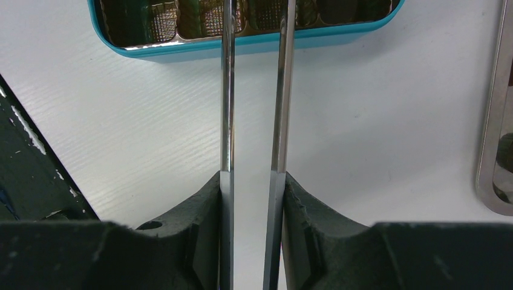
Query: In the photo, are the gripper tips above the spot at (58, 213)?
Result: Yes.
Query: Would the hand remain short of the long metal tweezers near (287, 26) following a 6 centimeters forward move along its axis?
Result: No
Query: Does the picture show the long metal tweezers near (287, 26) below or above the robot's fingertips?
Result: In the picture, the long metal tweezers near (287, 26) is above the robot's fingertips.
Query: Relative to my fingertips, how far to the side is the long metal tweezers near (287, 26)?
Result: The lateral offset of the long metal tweezers near (287, 26) from the gripper fingertips is 16 millimeters right.
